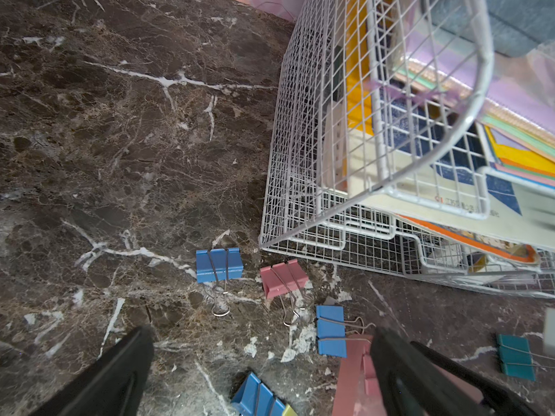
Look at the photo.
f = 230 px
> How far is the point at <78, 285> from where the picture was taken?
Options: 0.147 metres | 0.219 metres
0.219 metres
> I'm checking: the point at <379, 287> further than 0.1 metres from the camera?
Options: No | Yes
Yes
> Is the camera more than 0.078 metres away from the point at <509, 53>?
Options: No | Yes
Yes
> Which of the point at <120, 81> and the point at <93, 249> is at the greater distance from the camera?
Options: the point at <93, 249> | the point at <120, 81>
the point at <120, 81>
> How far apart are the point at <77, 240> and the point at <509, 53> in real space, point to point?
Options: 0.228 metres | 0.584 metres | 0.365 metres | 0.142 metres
0.365 metres
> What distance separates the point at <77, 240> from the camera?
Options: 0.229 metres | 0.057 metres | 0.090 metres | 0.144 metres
0.229 metres
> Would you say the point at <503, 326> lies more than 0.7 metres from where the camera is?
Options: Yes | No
No
